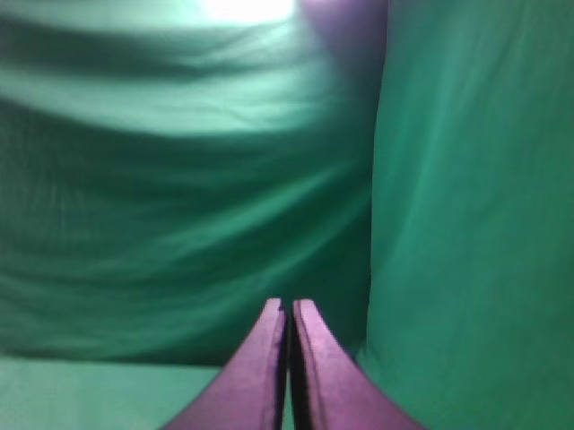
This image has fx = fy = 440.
Would you say point column 344, row 32 is behind point column 82, row 361, depth-wise, from the camera's view?
Nope
Would you say point column 161, row 73 is behind point column 478, row 385, depth-wise, from the camera's view?
Yep
Would you say point column 28, row 237 is behind point column 522, row 77, depth-wise, from the camera's view?
Yep
